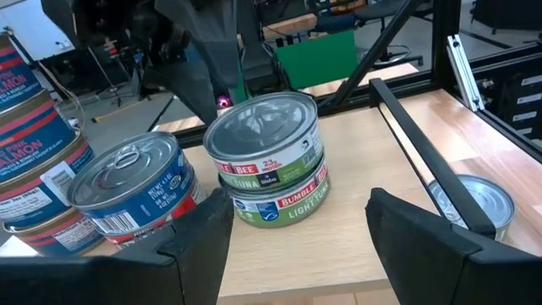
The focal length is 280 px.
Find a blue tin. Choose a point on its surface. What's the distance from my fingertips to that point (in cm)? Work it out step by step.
Where the fingertips would meet: pixel (298, 203), depth ≈ 11.0 cm
Blue tin: pixel (35, 200), depth ≈ 19.8 cm
Forward = object depth − fingertip depth = 19.8 − 11.0 = 8.8 cm
Right of the fingertips ≈ -18.4 cm
Down from the fingertips ≈ 1.4 cm
Total distance = √(forward² + right² + down²) = √(8.8² + (-18.4)² + 1.4²) = 20.4 cm
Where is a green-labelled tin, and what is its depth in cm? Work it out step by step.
Location: (262, 142)
Edge pixels: (216, 165), (316, 122)
Apparent span = √((316 − 216)² + (165 − 122)²) = 109 px
True span ≈ 7.2 cm
Distance from the camera = focal length × true span ÷ apparent span = 280 × 7.2 ÷ 109 = 18.5 cm
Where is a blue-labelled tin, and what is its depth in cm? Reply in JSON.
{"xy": [132, 185], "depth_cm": 18.1}
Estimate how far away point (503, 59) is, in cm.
54.3
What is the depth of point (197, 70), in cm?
27.5
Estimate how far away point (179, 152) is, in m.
0.209
